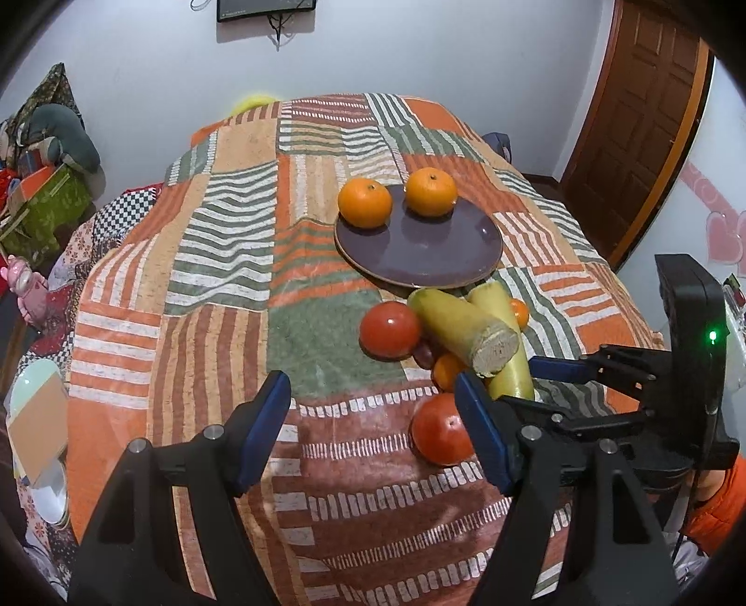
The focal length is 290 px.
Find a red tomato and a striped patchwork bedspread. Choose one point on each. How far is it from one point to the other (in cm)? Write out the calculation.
Red tomato: at (390, 327), depth ~ 21.2 cm
Striped patchwork bedspread: at (231, 283), depth ~ 26.6 cm
Offset in the image plane ~ 16.1 cm
Depth offset = 26.6 - 21.2 = 5.4 cm
Total distance = sqrt(offset in the image plane**2 + depth offset**2) = sqrt(16.1**2 + 5.4**2) = 17.0 cm
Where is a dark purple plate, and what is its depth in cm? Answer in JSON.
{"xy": [454, 251], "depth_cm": 31.0}
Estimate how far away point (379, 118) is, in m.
0.53
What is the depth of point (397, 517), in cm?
14.2
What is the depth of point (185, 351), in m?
0.21
